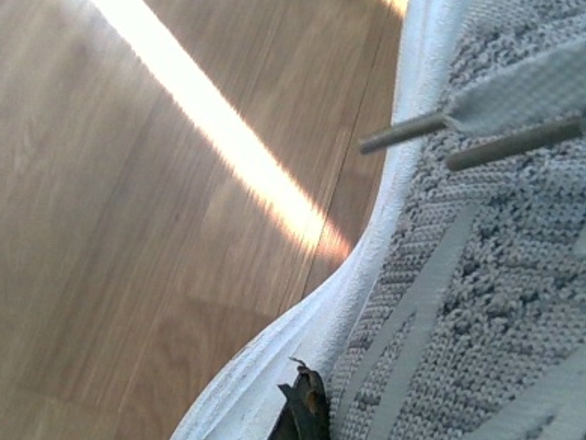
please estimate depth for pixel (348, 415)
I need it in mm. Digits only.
83

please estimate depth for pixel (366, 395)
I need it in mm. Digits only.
83

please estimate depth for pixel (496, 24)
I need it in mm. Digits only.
107

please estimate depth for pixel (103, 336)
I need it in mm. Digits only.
552

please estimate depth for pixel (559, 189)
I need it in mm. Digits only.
81

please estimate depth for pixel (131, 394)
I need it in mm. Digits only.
525

